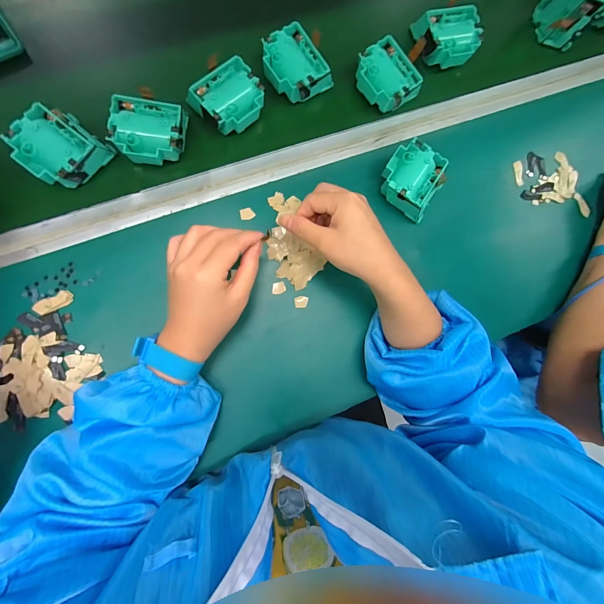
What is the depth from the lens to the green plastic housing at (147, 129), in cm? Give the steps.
Edge pixels: (106, 126), (185, 138)
Actual size across the view ≈ 9.4 cm
Apparent size = sqrt((185 - 106)^2 + (138 - 126)^2) = 80 px
Focal length ≈ 320 px
Distance from the camera = focal length * actual size / apparent size = 320 * 9.4 / 80 = 37.6 cm
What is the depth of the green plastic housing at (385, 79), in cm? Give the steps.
Edge pixels: (366, 48), (406, 102)
Actual size across the view ≈ 9.0 cm
Apparent size = sqrt((406 - 366)^2 + (102 - 48)^2) = 67 px
Distance from the camera = focal length * actual size / apparent size = 320 * 9.0 / 67 = 43.0 cm
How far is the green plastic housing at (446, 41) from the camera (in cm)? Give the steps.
Edge pixels: (409, 29), (483, 29)
Actual size across the view ≈ 10.3 cm
Apparent size = 483 - 409 = 74 px
Distance from the camera = focal length * actual size / apparent size = 320 * 10.3 / 74 = 44.5 cm
